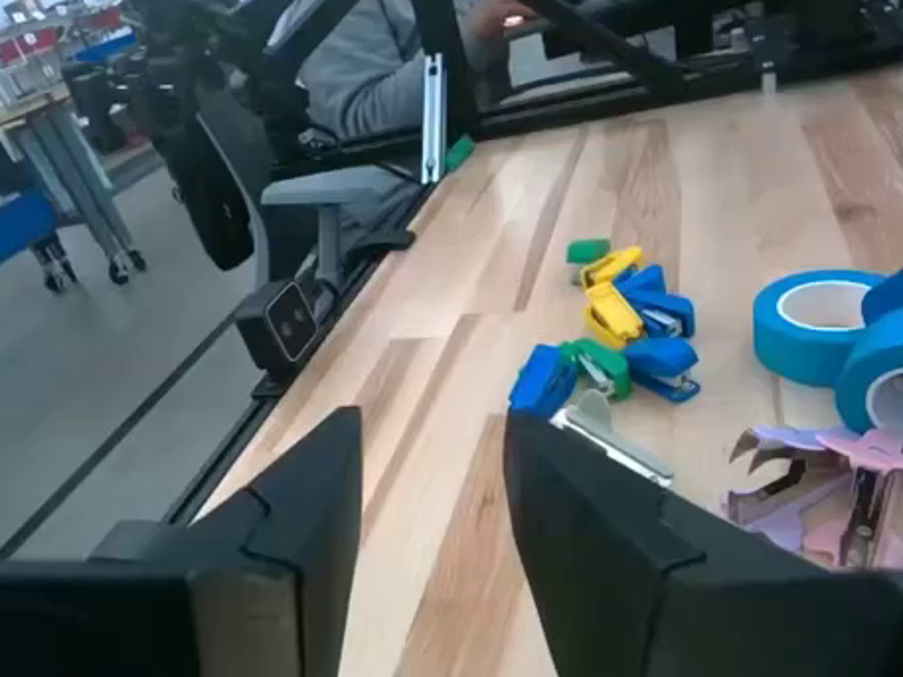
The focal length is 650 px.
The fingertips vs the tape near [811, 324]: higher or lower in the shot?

Lower.

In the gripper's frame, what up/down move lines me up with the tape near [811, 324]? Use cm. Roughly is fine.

5 centimetres down.

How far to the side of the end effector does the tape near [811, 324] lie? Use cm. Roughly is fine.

20 centimetres to the right.

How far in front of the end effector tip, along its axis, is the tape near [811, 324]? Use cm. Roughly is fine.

Approximately 19 centimetres.

